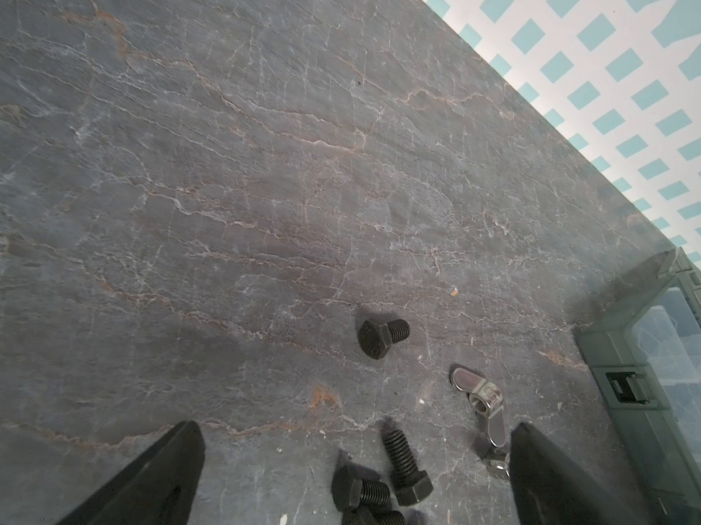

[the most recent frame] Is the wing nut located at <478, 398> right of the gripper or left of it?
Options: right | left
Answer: right
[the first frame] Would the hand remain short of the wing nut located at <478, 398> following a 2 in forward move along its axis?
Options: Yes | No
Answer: Yes
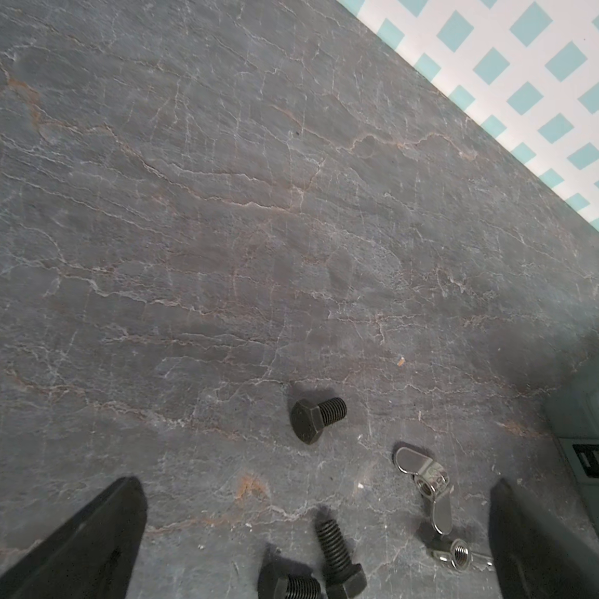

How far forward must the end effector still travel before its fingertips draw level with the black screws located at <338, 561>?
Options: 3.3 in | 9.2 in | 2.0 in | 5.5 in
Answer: 2.0 in
